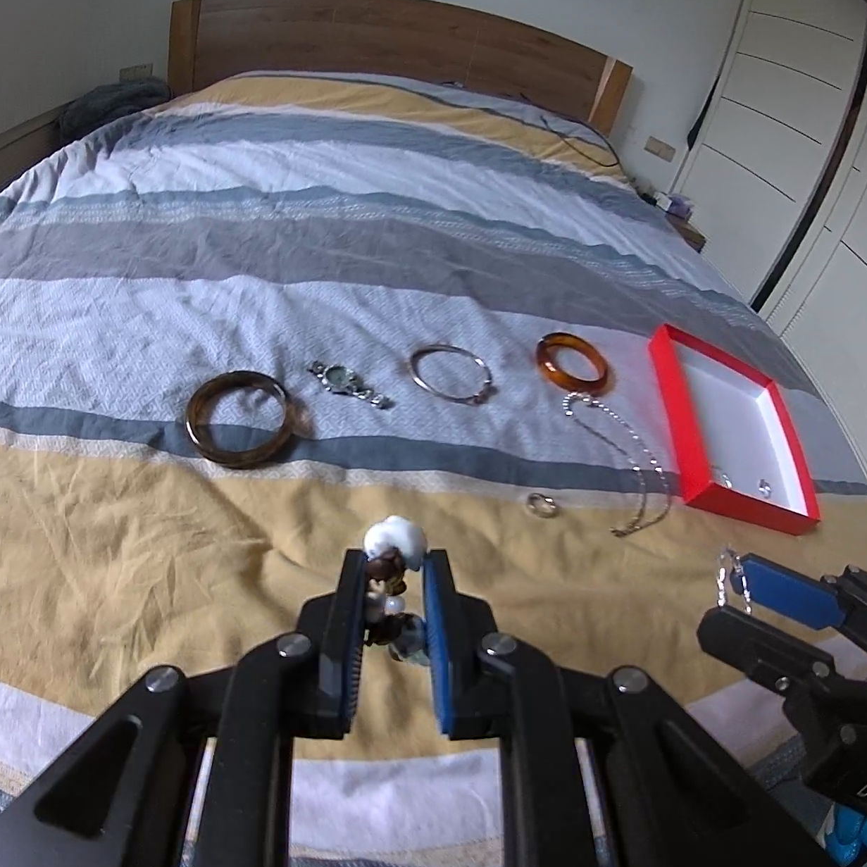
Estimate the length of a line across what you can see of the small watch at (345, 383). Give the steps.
Actual span ≈ 6.7 cm
Edges: (311, 366), (391, 406)
Apparent span = √((391 − 311)² + (406 − 366)²) = 89 px
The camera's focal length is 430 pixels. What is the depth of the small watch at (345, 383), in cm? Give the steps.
Depth = focal length × actual span / apparent span = 430 × 6.7 / 89 = 32.4 cm
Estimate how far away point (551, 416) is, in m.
0.332
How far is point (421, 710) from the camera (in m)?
0.185
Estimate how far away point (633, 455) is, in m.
0.324
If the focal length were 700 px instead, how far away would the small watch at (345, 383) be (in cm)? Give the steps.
Depth = focal length × actual span / apparent span = 700 × 6.7 / 89 = 52.7 cm
